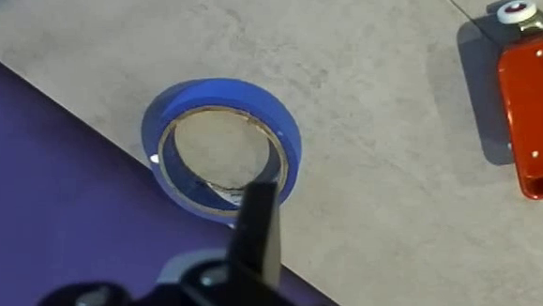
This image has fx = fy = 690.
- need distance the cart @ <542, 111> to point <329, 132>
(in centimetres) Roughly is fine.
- Approximately 13 centimeters
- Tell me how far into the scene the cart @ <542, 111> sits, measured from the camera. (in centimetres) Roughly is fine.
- Approximately 38 centimeters
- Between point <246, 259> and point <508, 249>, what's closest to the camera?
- Point <246, 259>
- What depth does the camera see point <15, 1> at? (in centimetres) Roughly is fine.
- Approximately 43 centimeters
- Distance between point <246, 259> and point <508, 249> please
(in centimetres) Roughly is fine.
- Approximately 39 centimeters
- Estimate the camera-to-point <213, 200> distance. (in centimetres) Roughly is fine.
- Approximately 47 centimeters
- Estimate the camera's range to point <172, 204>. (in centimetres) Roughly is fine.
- Approximately 49 centimeters
